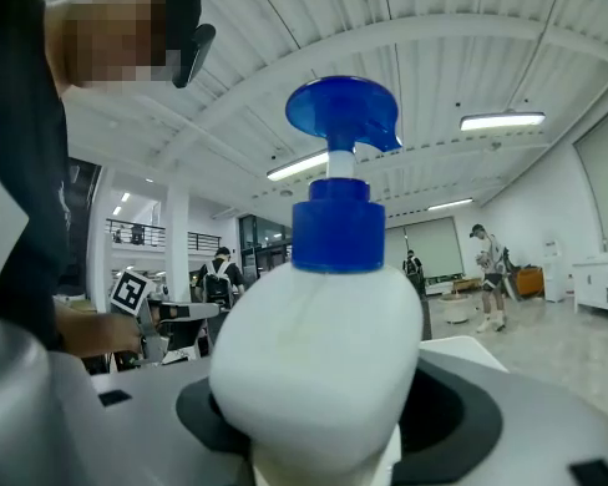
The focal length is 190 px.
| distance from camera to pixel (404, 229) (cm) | 541.3 |
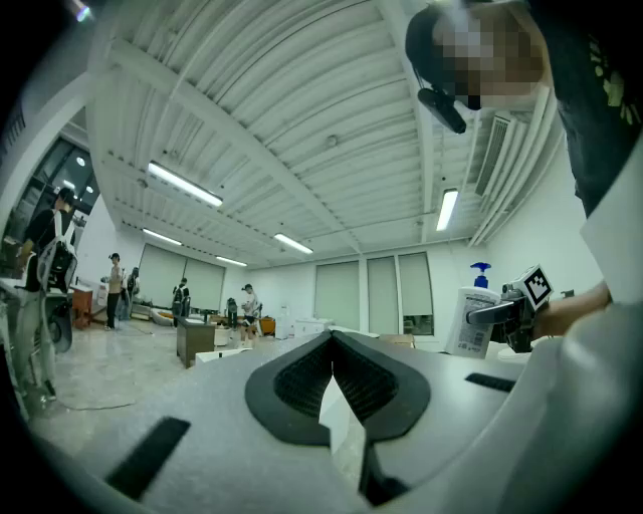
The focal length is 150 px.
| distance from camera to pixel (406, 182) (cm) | 194.3 |
